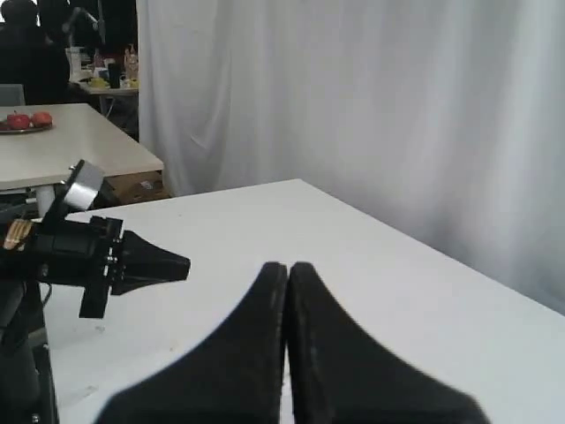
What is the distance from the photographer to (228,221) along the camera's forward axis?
967 millimetres

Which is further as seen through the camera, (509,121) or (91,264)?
(509,121)

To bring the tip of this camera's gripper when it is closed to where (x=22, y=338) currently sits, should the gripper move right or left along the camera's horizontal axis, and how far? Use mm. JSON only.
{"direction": "left", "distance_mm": 252}

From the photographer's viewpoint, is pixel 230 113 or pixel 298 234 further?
pixel 230 113

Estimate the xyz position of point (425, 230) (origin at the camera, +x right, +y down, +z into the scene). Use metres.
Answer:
(0.317, 0.078, 0.964)

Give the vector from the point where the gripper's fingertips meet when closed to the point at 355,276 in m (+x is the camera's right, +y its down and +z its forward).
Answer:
(0.129, 0.112, 0.651)

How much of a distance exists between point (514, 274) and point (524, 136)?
0.261 meters

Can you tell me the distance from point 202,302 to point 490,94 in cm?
61.7

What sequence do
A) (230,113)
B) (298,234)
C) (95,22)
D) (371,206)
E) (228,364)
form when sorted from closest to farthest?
(228,364)
(298,234)
(371,206)
(230,113)
(95,22)

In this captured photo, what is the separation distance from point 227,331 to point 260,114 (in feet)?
4.200

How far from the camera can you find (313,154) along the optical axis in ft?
3.916

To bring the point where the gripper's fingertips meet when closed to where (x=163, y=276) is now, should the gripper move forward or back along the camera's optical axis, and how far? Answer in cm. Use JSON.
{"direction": "forward", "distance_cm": 33.6}

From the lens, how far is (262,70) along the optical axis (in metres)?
1.279

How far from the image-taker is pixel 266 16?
122.1 cm

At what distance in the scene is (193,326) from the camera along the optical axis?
62.8 cm

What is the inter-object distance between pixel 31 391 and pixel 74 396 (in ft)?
0.219

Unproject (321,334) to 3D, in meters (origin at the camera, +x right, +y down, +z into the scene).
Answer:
(0.007, 0.025, 0.079)

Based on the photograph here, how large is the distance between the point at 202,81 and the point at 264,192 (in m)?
0.607

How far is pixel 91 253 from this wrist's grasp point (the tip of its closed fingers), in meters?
0.361

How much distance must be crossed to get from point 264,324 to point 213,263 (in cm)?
72.8

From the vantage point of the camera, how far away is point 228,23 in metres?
1.360

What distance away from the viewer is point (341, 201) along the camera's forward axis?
3.625 feet

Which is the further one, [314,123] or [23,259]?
[314,123]

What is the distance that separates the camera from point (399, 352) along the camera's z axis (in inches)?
23.43

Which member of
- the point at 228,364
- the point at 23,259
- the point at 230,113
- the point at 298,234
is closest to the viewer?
the point at 228,364

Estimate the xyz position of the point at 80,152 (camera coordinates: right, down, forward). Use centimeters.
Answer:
(-72.0, -15.3, 157.5)

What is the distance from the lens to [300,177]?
4.132ft
